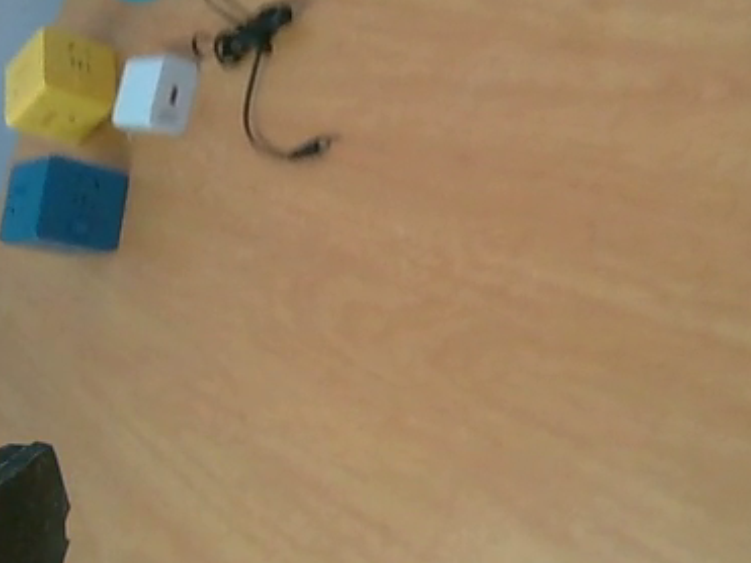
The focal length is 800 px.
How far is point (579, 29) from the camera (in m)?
0.347
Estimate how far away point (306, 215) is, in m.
0.437
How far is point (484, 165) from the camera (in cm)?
36.5
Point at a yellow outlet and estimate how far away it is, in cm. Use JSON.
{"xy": [59, 82], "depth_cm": 57.3}
